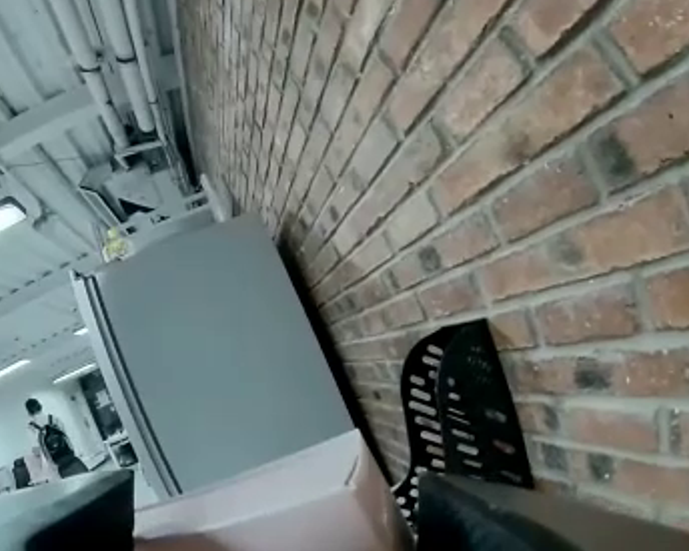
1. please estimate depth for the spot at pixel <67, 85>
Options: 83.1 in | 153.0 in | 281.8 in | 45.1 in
45.1 in
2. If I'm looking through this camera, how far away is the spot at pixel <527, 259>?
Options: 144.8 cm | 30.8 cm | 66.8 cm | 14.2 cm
30.8 cm
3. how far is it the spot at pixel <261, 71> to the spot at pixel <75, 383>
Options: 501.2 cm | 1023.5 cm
501.2 cm
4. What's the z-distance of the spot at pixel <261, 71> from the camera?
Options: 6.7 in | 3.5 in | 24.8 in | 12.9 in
24.8 in
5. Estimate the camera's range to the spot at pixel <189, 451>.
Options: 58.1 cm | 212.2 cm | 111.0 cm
58.1 cm
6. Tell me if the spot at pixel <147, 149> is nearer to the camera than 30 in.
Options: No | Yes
No
